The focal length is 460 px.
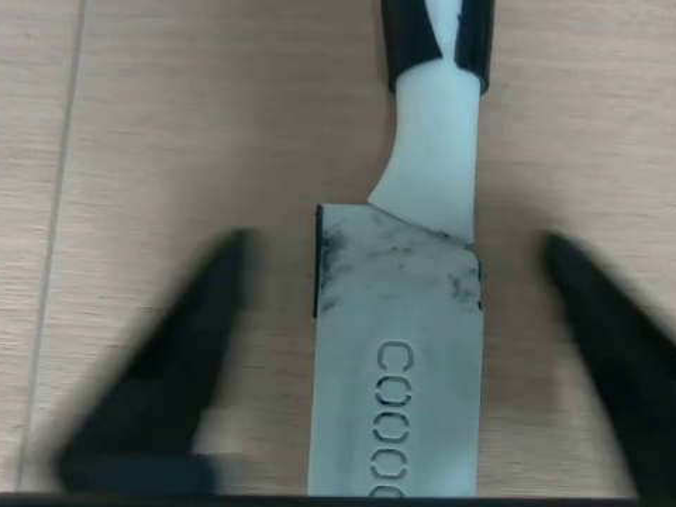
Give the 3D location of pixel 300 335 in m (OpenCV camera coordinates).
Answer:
(-0.010, 0.024, 0.132)

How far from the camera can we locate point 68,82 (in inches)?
5.92

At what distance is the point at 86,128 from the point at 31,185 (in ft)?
0.078

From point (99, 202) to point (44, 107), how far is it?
0.038m

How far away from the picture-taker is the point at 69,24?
15.4 centimetres

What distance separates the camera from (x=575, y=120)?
139 mm

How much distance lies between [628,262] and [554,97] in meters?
0.056

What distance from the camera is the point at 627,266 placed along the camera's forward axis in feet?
0.426

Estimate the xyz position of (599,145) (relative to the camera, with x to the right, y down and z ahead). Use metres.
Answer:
(0.081, -0.033, 0.137)

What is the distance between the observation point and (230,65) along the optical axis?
0.488 feet

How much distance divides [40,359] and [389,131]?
4.79 inches

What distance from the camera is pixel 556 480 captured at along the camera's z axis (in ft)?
0.396

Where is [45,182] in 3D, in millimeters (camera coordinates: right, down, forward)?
(-89, -22, 144)

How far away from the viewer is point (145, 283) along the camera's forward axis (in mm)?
137

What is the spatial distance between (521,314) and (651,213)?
51 millimetres

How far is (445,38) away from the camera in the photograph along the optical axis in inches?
4.68

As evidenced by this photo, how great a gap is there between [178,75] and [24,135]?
0.167 ft

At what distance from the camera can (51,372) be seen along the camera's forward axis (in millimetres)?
133
